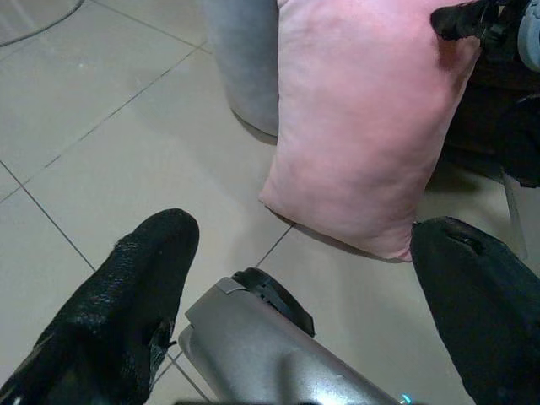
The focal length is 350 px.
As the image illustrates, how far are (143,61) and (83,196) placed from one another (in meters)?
0.420

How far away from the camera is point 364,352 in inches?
19.79

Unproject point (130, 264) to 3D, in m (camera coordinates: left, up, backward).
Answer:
(0.028, -0.012, -0.067)

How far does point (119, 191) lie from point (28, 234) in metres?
0.204

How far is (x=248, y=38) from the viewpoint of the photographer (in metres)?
0.520

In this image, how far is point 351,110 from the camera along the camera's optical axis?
40.9cm

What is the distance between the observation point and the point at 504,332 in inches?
2.59

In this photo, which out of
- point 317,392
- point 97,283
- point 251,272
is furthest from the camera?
point 251,272

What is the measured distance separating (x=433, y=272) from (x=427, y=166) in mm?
365

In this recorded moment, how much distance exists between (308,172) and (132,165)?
17.59 inches

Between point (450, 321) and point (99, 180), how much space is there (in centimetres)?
79.6

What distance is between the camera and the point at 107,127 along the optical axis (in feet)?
2.713

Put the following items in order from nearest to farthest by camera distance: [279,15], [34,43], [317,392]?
[317,392], [279,15], [34,43]

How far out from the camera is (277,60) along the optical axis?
20.92 inches

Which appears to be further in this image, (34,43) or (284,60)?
(34,43)

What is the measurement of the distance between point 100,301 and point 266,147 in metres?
0.663

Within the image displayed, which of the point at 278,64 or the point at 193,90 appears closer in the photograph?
the point at 278,64

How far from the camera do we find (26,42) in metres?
1.068

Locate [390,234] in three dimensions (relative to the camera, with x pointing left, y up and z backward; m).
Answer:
(-0.166, -0.046, -0.495)

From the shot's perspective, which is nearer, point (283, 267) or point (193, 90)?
point (283, 267)

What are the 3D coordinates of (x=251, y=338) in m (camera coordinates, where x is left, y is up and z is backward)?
(0.014, -0.085, -0.216)

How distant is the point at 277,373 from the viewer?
0.641ft

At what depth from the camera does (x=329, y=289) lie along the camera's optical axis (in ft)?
1.823
